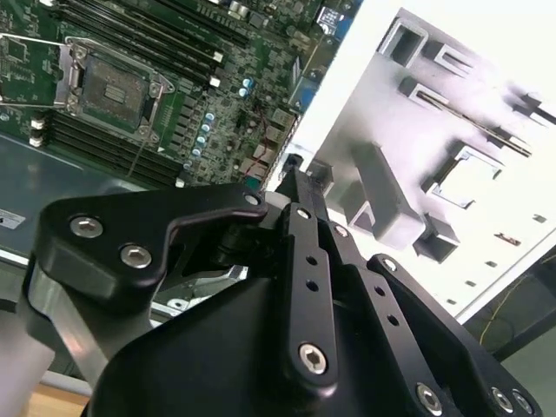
Guess how far pixel column 284, row 325 is from the lens. Answer: 7 centimetres
Say which is more distant from the camera: pixel column 169, row 237 or pixel column 151, row 43. Answer: pixel column 151, row 43
Tell me how far into the scene pixel column 243, row 208 sits, measured from the camera. Answer: 10 centimetres
